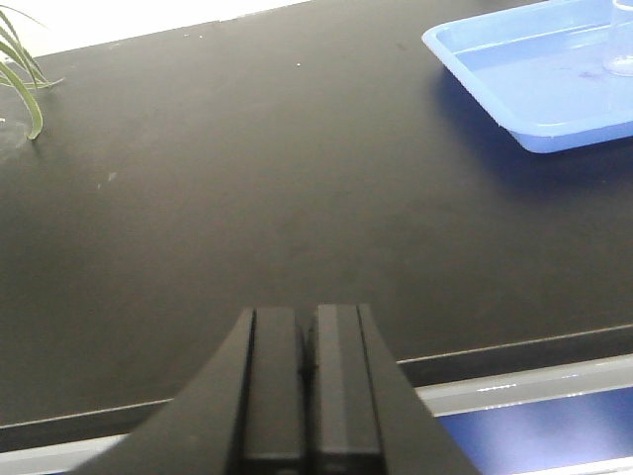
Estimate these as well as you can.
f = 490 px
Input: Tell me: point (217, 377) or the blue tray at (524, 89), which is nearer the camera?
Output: Point (217, 377)
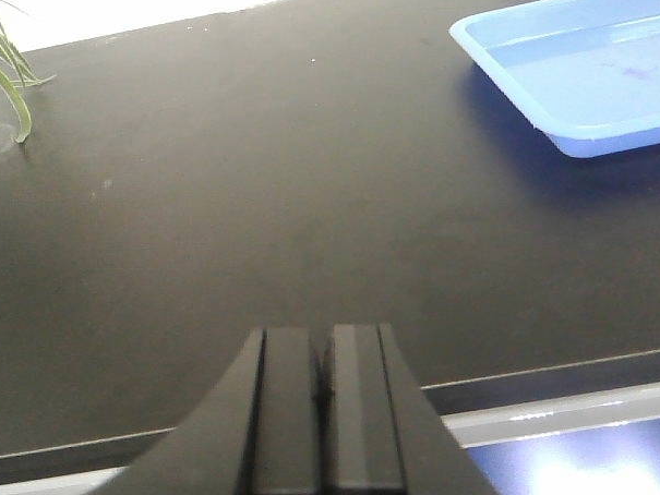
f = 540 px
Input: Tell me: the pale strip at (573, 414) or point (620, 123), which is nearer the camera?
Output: The pale strip at (573, 414)
